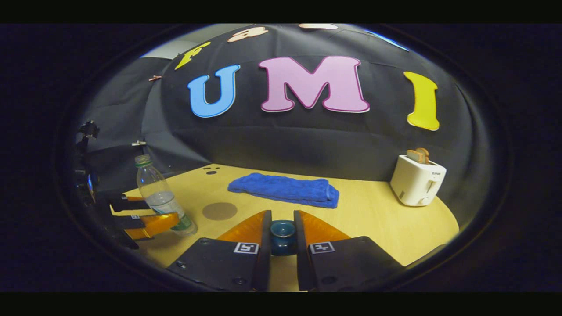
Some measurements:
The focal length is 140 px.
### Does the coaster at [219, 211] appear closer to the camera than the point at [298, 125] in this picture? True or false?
true

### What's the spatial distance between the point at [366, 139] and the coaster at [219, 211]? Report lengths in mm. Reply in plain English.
The segment joining the point at [366, 139] and the coaster at [219, 211] has a length of 548 mm.

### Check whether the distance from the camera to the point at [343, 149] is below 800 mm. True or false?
true

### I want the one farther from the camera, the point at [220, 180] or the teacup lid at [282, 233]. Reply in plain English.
Between the point at [220, 180] and the teacup lid at [282, 233], the more distant from the lens is the point at [220, 180].

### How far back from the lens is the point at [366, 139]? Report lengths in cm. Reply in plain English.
Relative to the camera, the point at [366, 139] sits at a depth of 43.5 cm.

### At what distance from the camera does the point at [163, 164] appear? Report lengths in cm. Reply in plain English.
The point at [163, 164] is at a depth of 66.2 cm.

